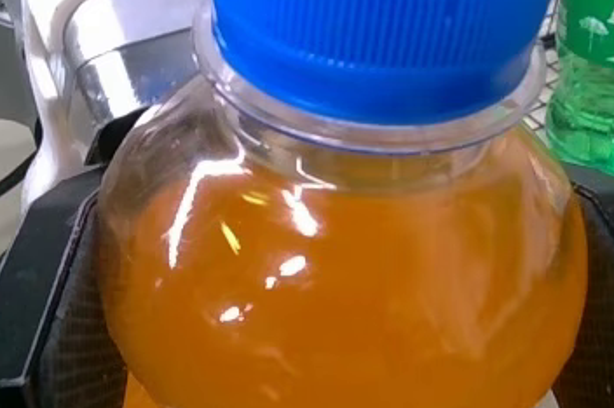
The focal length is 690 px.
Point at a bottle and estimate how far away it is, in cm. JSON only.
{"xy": [342, 274], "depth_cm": 6.5}
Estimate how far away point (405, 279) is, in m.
0.07
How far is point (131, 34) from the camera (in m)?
0.11
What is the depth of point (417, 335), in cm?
6.5
